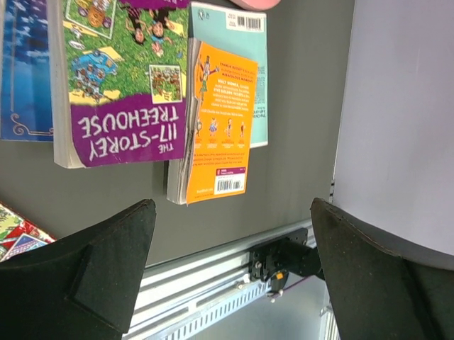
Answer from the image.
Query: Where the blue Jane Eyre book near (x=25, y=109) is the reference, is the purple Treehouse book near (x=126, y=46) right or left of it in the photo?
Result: Right.
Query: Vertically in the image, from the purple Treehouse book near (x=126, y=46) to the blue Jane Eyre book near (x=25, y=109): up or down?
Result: Down.
